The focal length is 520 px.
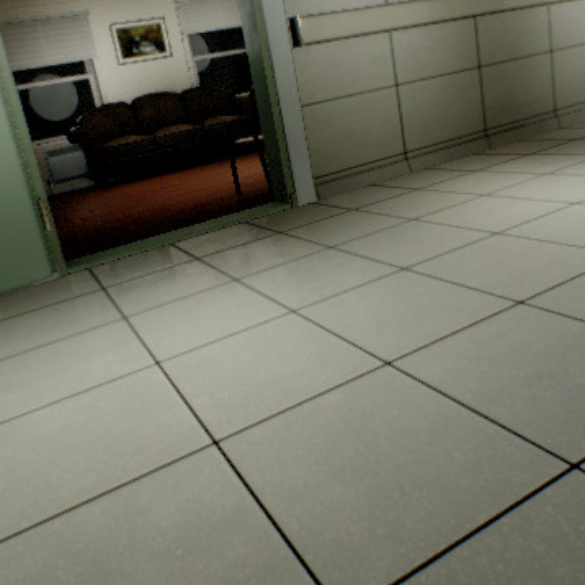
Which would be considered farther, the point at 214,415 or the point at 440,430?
the point at 214,415

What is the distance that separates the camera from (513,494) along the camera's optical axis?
999 mm

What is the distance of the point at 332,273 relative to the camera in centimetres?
216

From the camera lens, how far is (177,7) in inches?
287

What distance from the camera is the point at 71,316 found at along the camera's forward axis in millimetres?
2202

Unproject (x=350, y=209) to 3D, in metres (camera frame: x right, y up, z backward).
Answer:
(0.33, 0.51, -3.13)

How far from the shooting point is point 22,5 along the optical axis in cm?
633

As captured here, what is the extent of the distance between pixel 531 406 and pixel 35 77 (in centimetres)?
771

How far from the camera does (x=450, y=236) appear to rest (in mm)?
2359

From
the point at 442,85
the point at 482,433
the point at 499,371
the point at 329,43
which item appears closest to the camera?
the point at 482,433

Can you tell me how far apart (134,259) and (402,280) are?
162cm

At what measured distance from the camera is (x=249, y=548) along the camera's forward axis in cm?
96

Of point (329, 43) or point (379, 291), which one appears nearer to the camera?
point (379, 291)

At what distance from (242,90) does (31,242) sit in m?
6.52

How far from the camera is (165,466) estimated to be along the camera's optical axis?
119 cm

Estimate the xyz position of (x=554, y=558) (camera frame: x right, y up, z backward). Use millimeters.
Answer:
(379, -382, -879)

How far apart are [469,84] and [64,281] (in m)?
3.28

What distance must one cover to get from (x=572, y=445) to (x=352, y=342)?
63 centimetres

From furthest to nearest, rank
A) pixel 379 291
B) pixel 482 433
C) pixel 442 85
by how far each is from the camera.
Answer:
1. pixel 442 85
2. pixel 379 291
3. pixel 482 433

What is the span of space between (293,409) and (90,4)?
24.8 feet

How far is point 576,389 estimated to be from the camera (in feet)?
4.07

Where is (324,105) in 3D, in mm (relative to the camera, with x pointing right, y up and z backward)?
(206, 1268, -3421)
